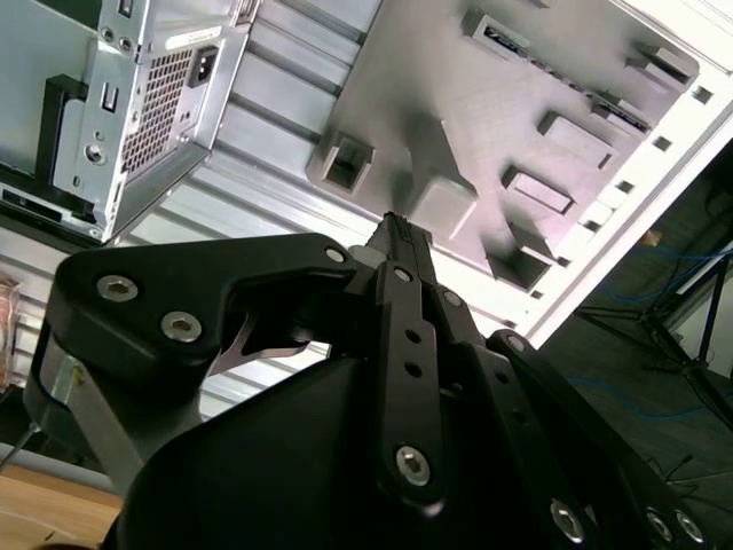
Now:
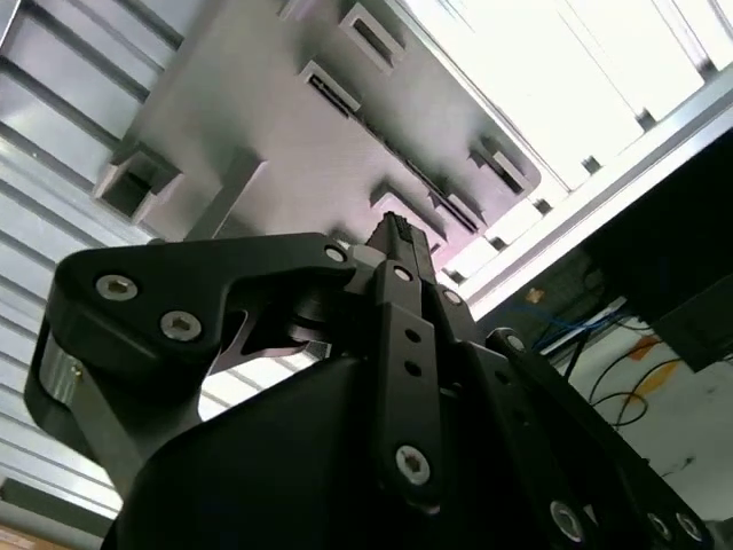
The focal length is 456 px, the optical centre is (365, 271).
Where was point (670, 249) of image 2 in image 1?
out of view
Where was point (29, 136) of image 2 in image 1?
[251, 152]
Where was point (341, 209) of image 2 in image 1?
[512, 147]
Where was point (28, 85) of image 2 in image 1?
[251, 110]
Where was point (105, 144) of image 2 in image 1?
[310, 142]
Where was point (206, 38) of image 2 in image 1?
[387, 27]
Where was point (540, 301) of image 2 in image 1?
[659, 244]
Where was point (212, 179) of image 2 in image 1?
[401, 147]
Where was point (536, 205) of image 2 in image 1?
[696, 95]
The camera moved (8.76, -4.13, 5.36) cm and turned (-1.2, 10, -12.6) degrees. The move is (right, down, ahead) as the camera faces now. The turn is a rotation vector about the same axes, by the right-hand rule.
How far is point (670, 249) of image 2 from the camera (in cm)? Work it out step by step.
In image 1: out of view, so can't triangulate
Depth by eye ≈ 103.1 cm
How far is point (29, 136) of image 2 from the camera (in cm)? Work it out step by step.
In image 1: (251, 152)
Lens distortion: small
Without the rotation = (251, 152) rotated by (1.2, -10, 12.6) degrees = (194, 102)
Parallax in x = 194 - 29 = 165 px
Pixels from centre = 194 - 365 = -171 px
Depth = (focal length · move right - pixels from centre · move ahead) / parallax = (456 · 8.76 - (-171) · 5.36) / 165 = (3994.56 - (-916.56)) / 165 = 4911.12 / 165 = 29.8 cm
